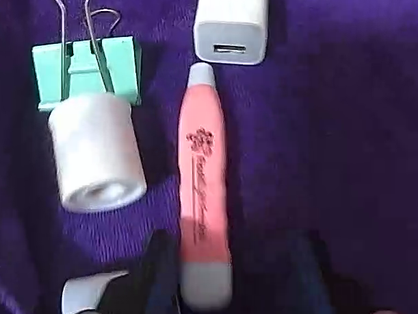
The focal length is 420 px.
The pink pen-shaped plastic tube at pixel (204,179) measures 15 millimeters across.
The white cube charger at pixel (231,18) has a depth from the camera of 147 millimeters.
